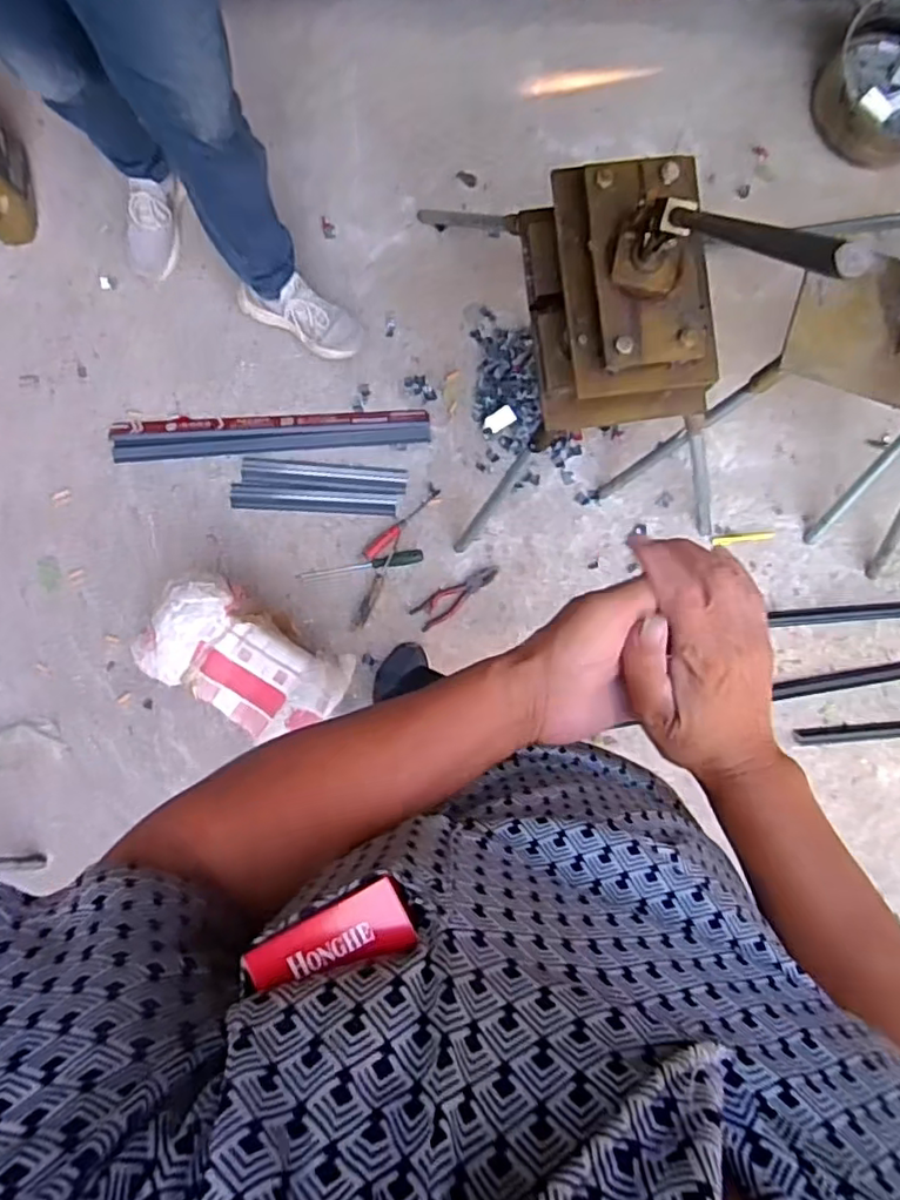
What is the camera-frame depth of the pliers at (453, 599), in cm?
147.8
